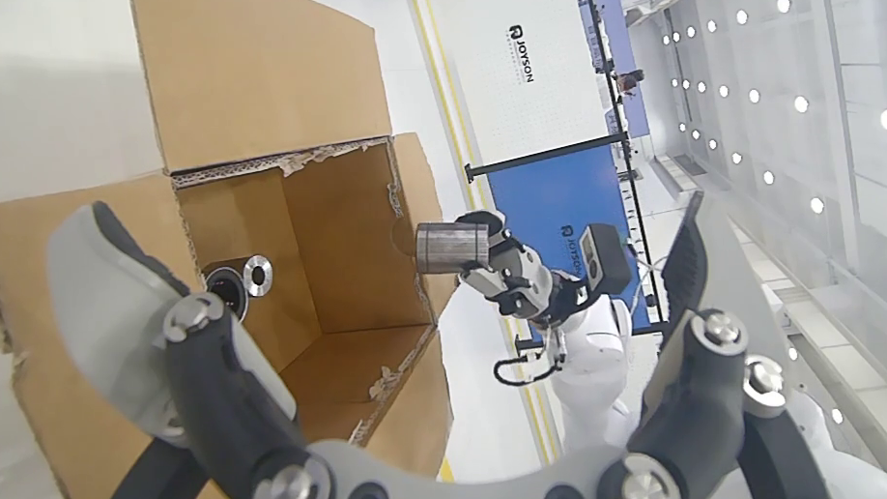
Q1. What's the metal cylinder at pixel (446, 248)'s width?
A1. 4.8 centimeters

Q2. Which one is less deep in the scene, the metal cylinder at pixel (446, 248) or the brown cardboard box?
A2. The brown cardboard box

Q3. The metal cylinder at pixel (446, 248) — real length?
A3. 7.0 centimeters

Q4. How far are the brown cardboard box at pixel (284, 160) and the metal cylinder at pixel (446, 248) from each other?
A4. 17.5 centimeters

